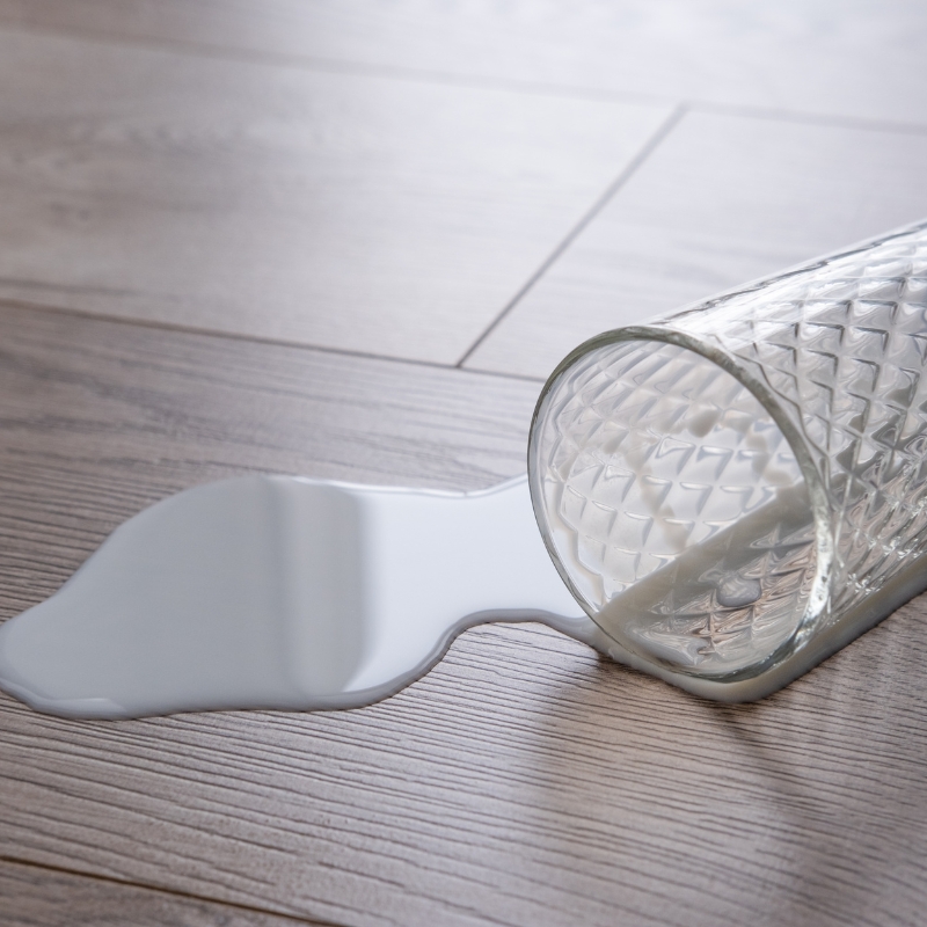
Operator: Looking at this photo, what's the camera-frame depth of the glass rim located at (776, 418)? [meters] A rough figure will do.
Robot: approximately 0.38 meters
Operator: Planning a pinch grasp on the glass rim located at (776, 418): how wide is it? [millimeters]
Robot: approximately 72 millimeters
